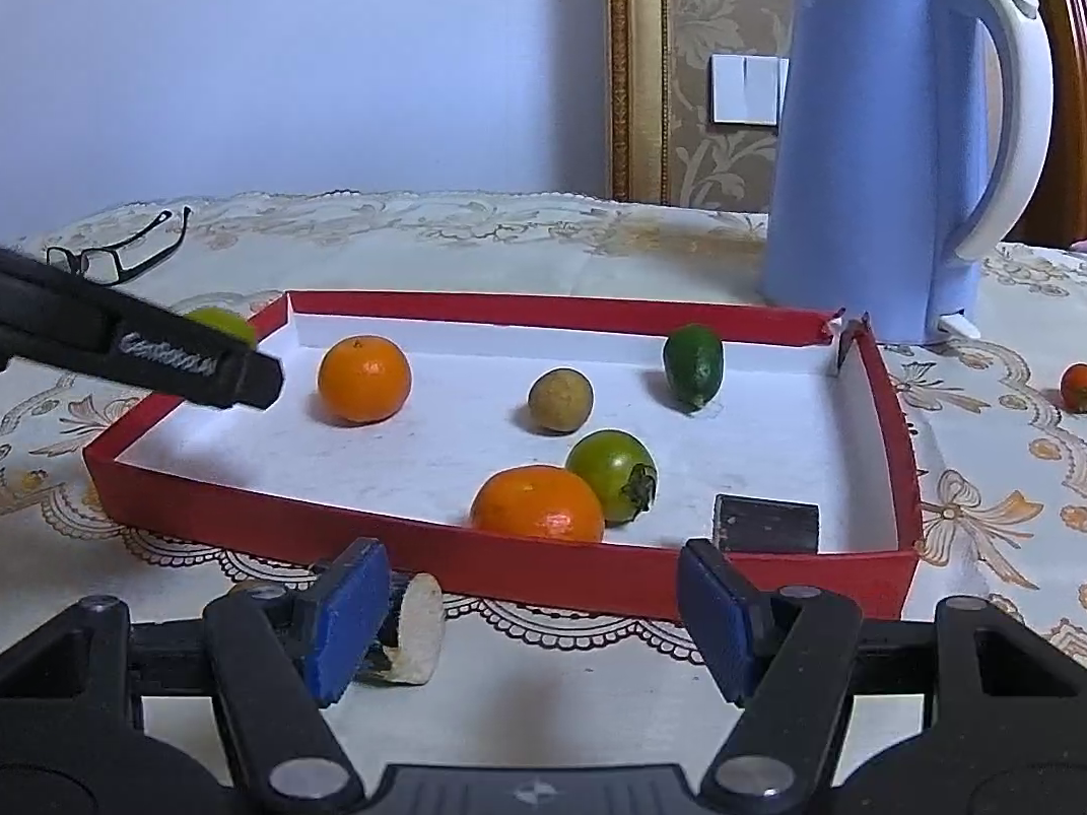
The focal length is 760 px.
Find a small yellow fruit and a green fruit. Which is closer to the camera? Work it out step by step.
Small yellow fruit: at (561, 399), depth ≈ 33.4 cm
Green fruit: at (618, 468), depth ≈ 27.2 cm
Depths: 27.2 < 33.4
Answer: green fruit
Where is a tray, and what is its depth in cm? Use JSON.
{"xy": [482, 353], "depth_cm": 41.8}
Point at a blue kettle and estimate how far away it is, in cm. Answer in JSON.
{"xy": [888, 211], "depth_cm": 39.9}
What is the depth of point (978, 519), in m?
0.269
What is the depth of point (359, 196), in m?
0.807
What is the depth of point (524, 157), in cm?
106.6
